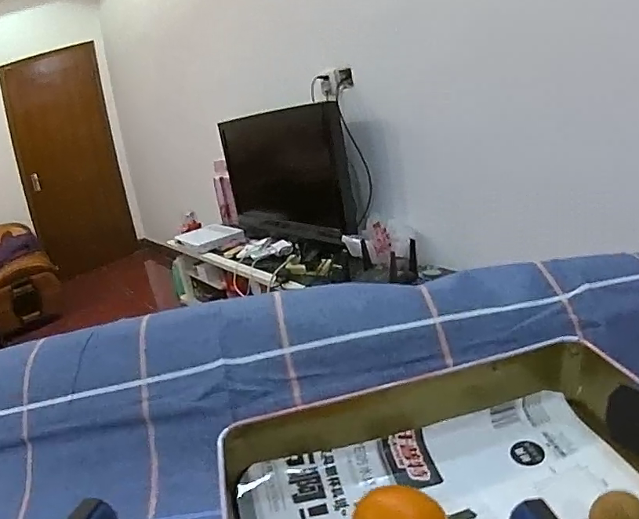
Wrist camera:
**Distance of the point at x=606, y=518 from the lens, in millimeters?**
147mm

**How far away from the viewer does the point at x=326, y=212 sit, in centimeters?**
164.1cm

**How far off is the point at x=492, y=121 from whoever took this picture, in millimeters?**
1186mm

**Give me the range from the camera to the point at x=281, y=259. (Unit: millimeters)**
1681mm

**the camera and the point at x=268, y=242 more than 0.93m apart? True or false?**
true

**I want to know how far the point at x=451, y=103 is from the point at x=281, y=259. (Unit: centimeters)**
78.0cm

